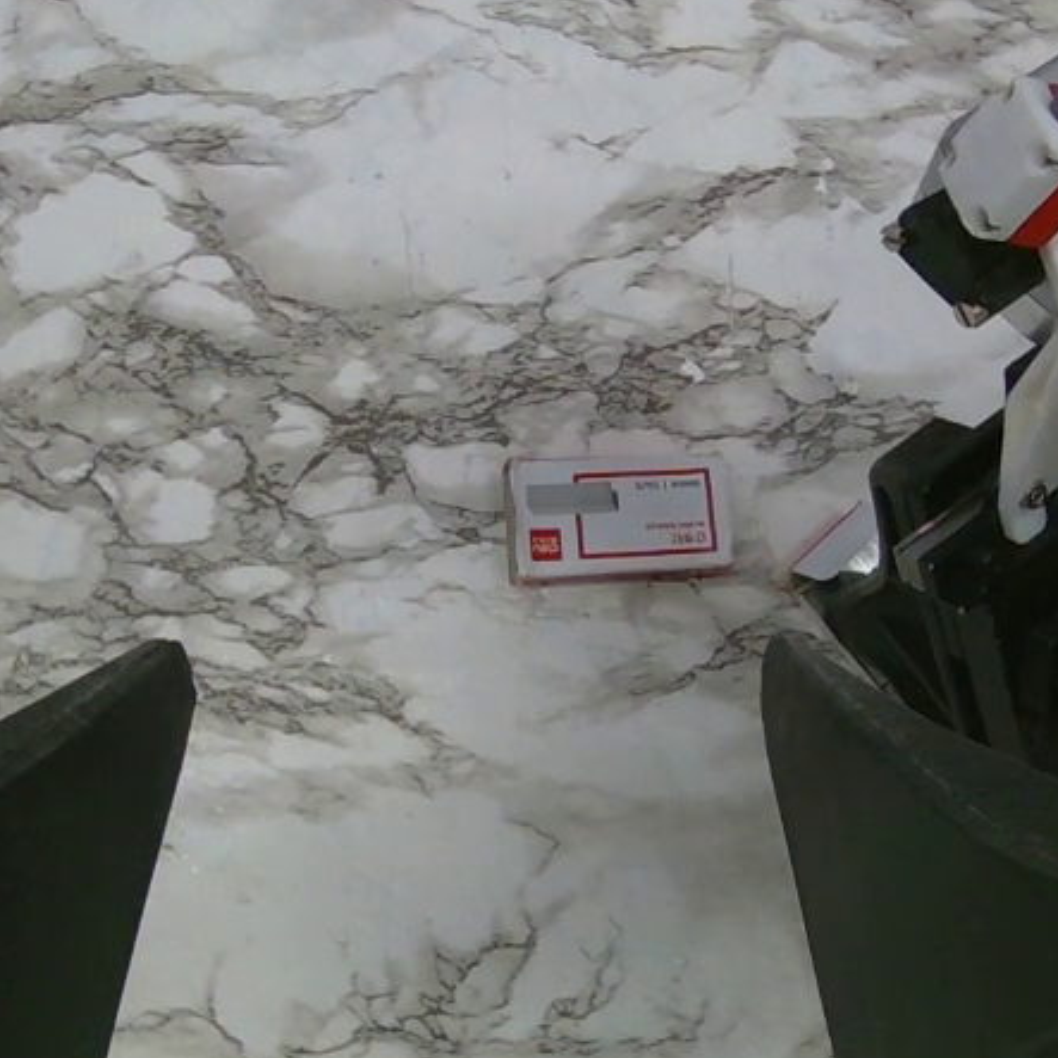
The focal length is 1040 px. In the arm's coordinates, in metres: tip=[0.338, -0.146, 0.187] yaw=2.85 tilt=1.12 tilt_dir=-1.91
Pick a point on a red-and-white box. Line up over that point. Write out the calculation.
Red-and-white box: at (614, 519)
Where the gripper would land: (440, 731)
Offset right in the picture ≈ 0.052 m
Offset up in the picture ≈ 0.064 m
Picture right, in the arm's axes = (cos(yaw), sin(yaw)) = (cos(2.85), sin(2.85)) = (-0.958, 0.287)
Picture up, in the arm's axes = (-sin(yaw), cos(yaw)) = (-0.287, -0.958)
Move = offset right × picture right + offset up × picture up = 0.052 × (-0.958, 0.287) + 0.064 × (-0.287, -0.958) = (-0.068, -0.046) m
Target = tip + move = (0.338, -0.146) + (-0.068, -0.046) = (0.270, -0.192) m
Distance to move = √((-0.068)² + (-0.046)²) = 0.082 m
Lined up before the move (within 0.02 m)? 0.082 ≥ 0.02, so no
